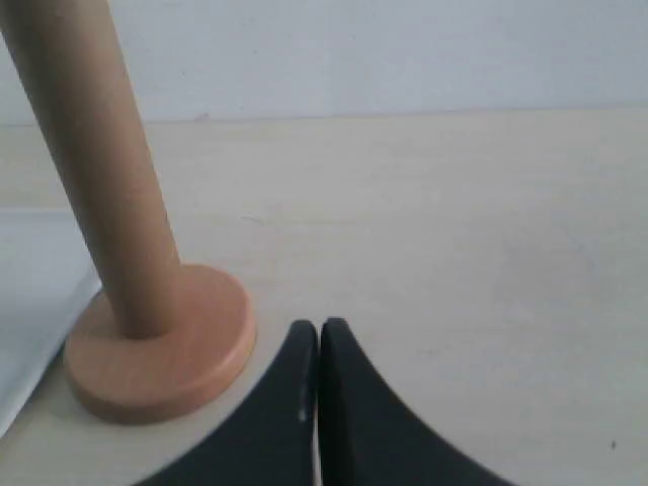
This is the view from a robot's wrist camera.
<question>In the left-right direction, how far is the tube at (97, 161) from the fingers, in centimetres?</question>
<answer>Left by 11.4 cm</answer>
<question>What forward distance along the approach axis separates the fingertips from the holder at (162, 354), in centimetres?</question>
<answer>17.1 cm</answer>
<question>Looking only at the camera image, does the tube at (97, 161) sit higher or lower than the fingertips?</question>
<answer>Higher</answer>
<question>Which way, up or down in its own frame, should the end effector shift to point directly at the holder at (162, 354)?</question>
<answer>Down</answer>
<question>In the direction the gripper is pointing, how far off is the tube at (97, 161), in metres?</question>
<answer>0.154 m</answer>
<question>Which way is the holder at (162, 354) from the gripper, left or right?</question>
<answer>Left</answer>
